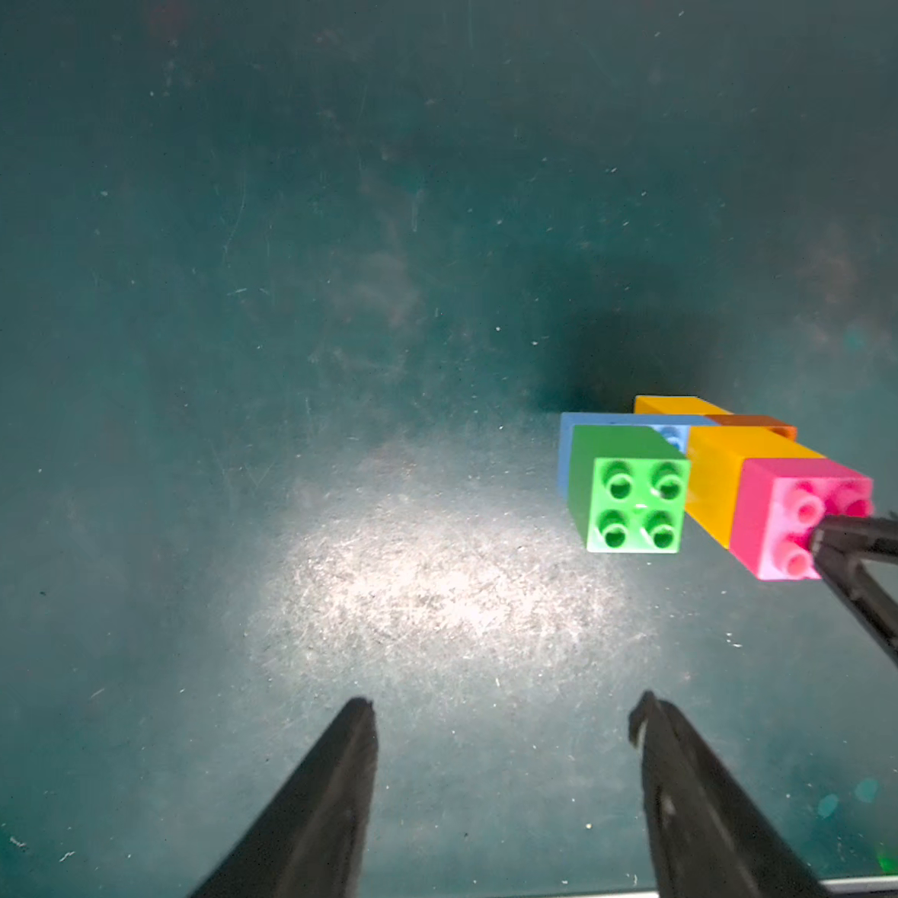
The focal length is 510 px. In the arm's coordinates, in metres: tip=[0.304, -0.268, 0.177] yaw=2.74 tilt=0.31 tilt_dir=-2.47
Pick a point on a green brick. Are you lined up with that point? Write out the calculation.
Green brick: pixel (628, 471)
Going straight down, the gripper lands at: (458, 488)
Gap right in the picture ≈ 0.051 m
Gap up in the picture ≈ 0.028 m
Picture right, in the arm's axes = (cos(yaw), sin(yaw)) = (cos(2.74), sin(2.74)) = (-0.920, 0.391)
Picture up, in the arm's axes = (-sin(yaw), cos(yaw)) = (-0.391, -0.920)
Move = gap right · picture right + gap up · picture up = 0.051 · (-0.920, 0.391) + 0.028 · (-0.391, -0.920) = (-0.058, -0.006) m
Goal = tip + move = (0.304, -0.268) + (-0.058, -0.006) = (0.246, -0.274) m
Length of the move = √((-0.058)² + (-0.006)²) = 0.058 m
Lined up (within 0.02 m)? 0.058 ≥ 0.02, so no
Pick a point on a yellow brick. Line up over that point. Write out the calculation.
Yellow brick: pixel (720, 445)
Going straight down, the gripper lands at: (458, 488)
Gap right in the picture ≈ 0.089 m
Gap up in the picture ≈ 0.033 m
Picture right, in the arm's axes = (cos(yaw), sin(yaw)) = (cos(2.74), sin(2.74)) = (-0.920, 0.391)
Picture up, in the arm's axes = (-sin(yaw), cos(yaw)) = (-0.391, -0.920)
Move = gap right · picture right + gap up · picture up = 0.089 · (-0.920, 0.391) + 0.033 · (-0.391, -0.920) = (-0.095, 0.004) m
Goal = tip + move = (0.304, -0.268) + (-0.095, 0.004) = (0.209, -0.264) m
Length of the move = √((-0.095)² + 0.004²) = 0.095 m
Lined up before the move (within 0.02 m)? 0.095 ≥ 0.02, so no
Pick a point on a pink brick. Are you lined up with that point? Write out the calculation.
Pink brick: pixel (790, 490)
Going straight down, the gripper lands at: (458, 488)
Gap right in the picture ≈ 0.095 m
Gap up in the picture ≈ 0.025 m
Picture right, in the arm's axes = (cos(yaw), sin(yaw)) = (cos(2.74), sin(2.74)) = (-0.920, 0.391)
Picture up, in the arm's axes = (-sin(yaw), cos(yaw)) = (-0.391, -0.920)
Move = gap right · picture right + gap up · picture up = 0.095 · (-0.920, 0.391) + 0.025 · (-0.391, -0.920) = (-0.097, 0.014) m
Goal = tip + move = (0.304, -0.268) + (-0.097, 0.014) = (0.207, -0.254) m
Length of the move = √((-0.097)² + 0.014²) = 0.098 m
Lined up (within 0.02 m)? 0.098 ≥ 0.02, so no
